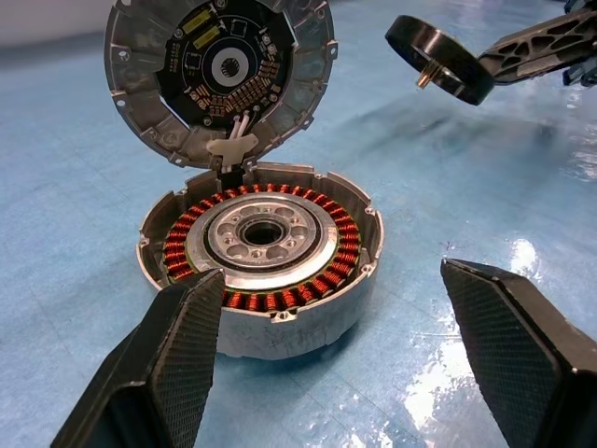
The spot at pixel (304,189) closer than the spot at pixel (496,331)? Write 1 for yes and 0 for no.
0
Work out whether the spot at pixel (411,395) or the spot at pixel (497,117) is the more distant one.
The spot at pixel (497,117)
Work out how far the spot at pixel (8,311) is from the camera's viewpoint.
14.8 centimetres
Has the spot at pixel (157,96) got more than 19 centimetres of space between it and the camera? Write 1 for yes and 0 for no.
0
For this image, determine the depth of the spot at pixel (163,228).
14.8 centimetres
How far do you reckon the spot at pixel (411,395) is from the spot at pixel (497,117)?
25.4 centimetres
